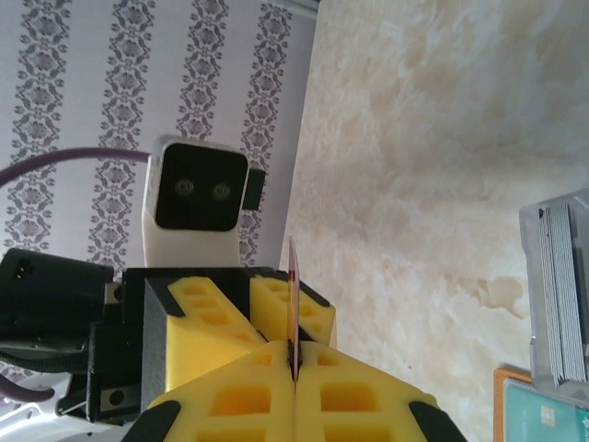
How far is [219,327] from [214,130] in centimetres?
68.4

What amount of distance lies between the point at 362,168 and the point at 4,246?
650 mm

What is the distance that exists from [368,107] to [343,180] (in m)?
0.107

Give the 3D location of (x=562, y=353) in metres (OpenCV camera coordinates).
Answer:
(0.131, 0.062, 0.174)

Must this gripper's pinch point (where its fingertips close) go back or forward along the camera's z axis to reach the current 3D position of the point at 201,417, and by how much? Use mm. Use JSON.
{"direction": "back", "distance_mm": 33}

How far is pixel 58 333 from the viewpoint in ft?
0.671

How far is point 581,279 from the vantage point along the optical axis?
0.173 m

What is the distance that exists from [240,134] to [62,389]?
0.588 m

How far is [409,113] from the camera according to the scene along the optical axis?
40.3 cm

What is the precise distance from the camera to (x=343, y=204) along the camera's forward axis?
0.524m

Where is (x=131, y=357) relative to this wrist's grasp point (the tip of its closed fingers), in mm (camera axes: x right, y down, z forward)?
(-74, 24, 68)

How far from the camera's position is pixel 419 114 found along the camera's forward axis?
0.387 meters

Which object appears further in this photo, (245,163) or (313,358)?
(245,163)

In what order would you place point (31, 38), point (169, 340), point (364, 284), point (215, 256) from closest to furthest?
point (169, 340) < point (215, 256) < point (364, 284) < point (31, 38)

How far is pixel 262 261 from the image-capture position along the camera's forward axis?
0.817 m

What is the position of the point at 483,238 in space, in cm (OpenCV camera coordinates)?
(15.4, 1.1, 29.3)

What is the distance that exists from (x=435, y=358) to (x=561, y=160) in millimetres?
192

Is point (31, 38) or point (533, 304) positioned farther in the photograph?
point (31, 38)

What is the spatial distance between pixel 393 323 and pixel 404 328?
0.018 m

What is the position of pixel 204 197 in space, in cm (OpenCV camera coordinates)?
(-4.4, -1.4, 17.8)

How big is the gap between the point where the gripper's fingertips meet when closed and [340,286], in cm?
42.1

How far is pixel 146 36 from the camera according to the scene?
681mm

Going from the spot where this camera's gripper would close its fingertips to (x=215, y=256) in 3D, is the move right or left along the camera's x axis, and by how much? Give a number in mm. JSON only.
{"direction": "left", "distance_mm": 42}

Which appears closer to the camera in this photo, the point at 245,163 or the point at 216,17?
the point at 245,163

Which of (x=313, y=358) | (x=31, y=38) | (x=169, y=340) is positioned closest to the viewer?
(x=313, y=358)

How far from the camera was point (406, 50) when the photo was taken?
42.2cm

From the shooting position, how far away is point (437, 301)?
33.3cm
